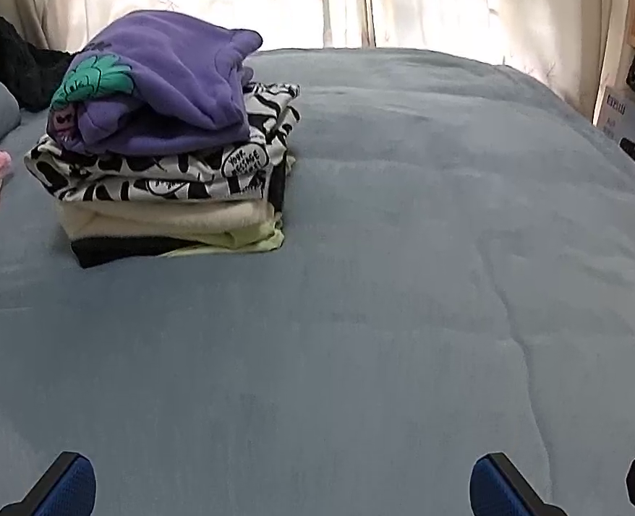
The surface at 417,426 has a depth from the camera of 33 centimetres.
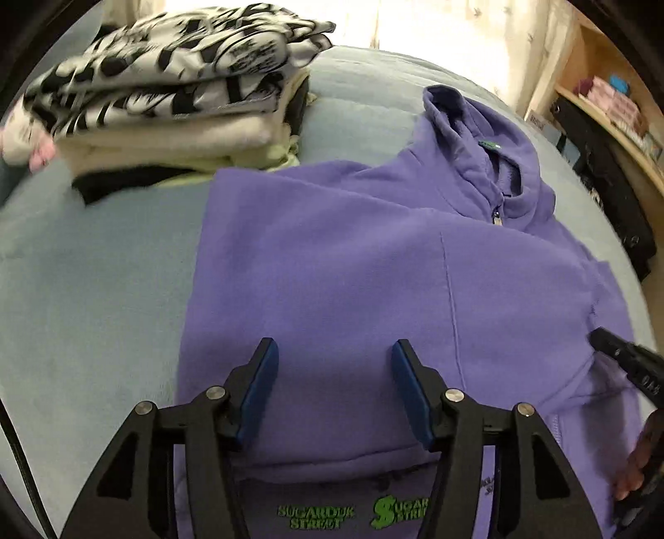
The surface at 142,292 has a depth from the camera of 13 centimetres.
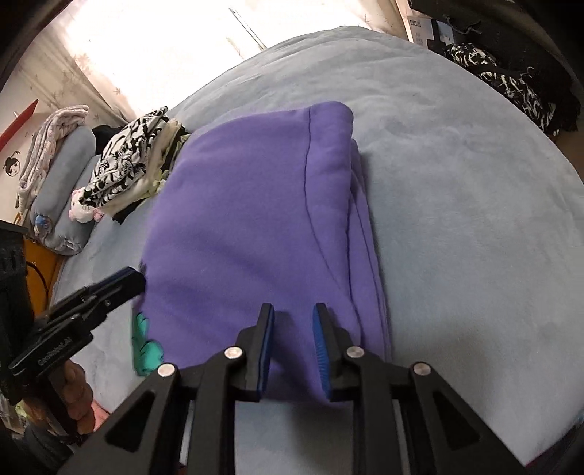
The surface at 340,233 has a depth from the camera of 14 centimetres.
